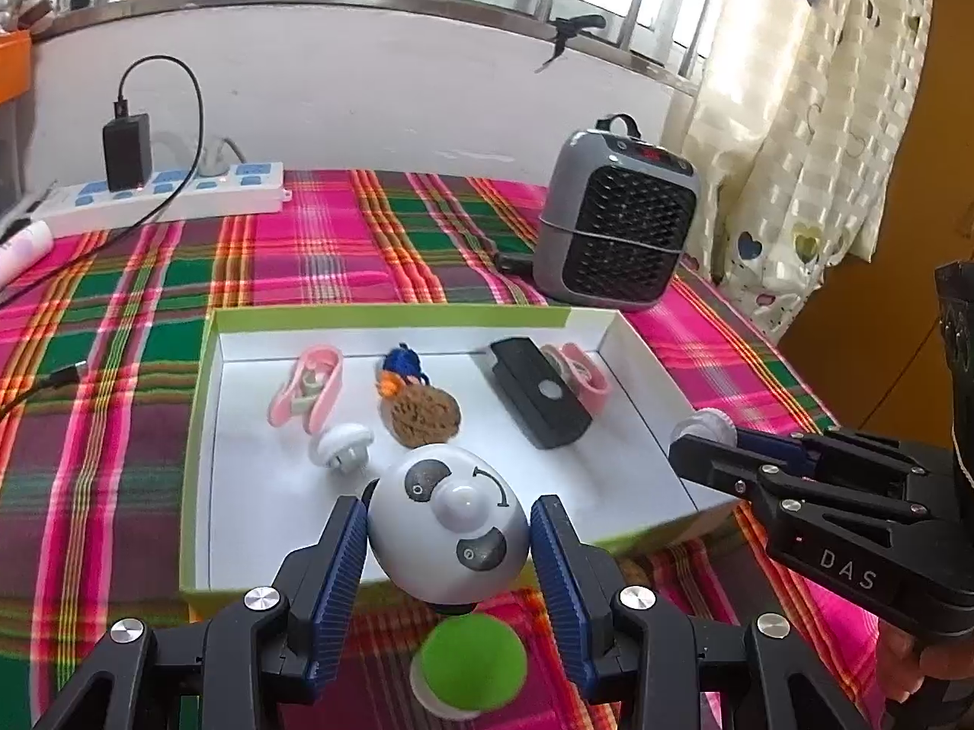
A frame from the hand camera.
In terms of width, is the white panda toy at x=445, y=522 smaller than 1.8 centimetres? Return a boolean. false
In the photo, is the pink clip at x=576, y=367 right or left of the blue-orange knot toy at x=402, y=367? right
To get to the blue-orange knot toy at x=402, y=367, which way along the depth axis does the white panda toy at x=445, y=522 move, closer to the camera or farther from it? farther
